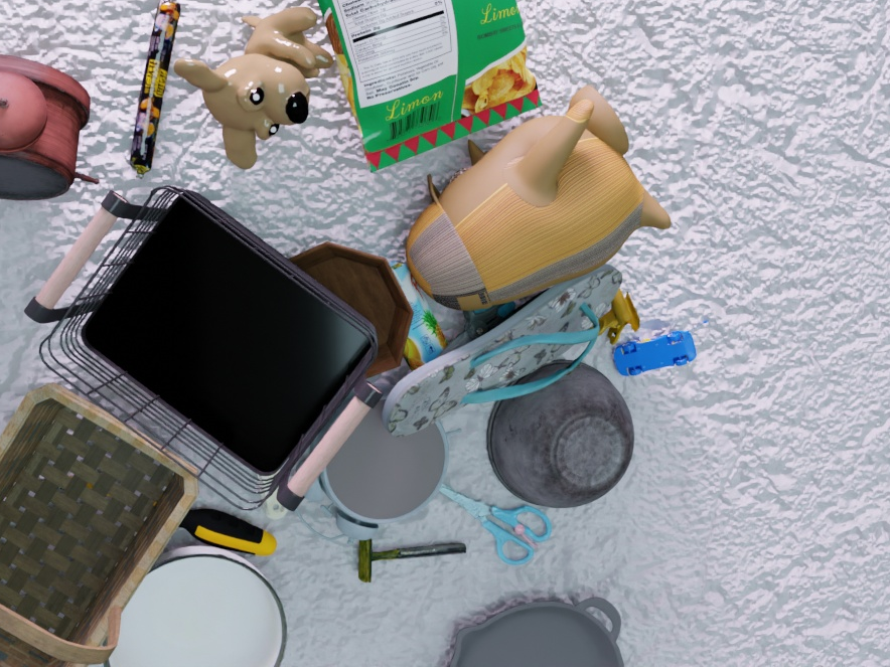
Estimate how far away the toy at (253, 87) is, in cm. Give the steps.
Opposite edges: (201, 92), (317, 15)
Actual span across the line of sight: about 11.2 cm
Span in pixels = sqrt((317 - 201)^2 + (92 - 15)^2) = 139 px
Focal length: about 920 px
Distance from the camera = focal length * actual span / span in pixels = 920 * 11.2 / 139 = 74.1 cm
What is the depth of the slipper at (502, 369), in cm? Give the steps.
Opposite edges: (385, 426), (620, 287)
Actual span across the line of sight: about 23.9 cm
Span in pixels = sqrt((620 - 385)^2 + (426 - 287)^2) = 273 px
Distance from the camera = focal length * actual span / span in pixels = 920 * 23.9 / 273 = 80.5 cm
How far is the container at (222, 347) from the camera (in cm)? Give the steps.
Opposite edges: (77, 241), (328, 427)
Actual span across the line of sight: about 24.2 cm
Span in pixels = sqrt((328 - 77)^2 + (427 - 241)^2) = 312 px
Distance from the camera = focal length * actual span / span in pixels = 920 * 24.2 / 312 = 71.4 cm
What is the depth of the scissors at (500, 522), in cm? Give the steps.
Opposite edges: (443, 484), (517, 565)
Actual span across the line of sight: about 10.6 cm
Span in pixels = sqrt((517 - 443)^2 + (565 - 484)^2) = 110 px
Distance from the camera = focal length * actual span / span in pixels = 920 * 10.6 / 110 = 88.7 cm
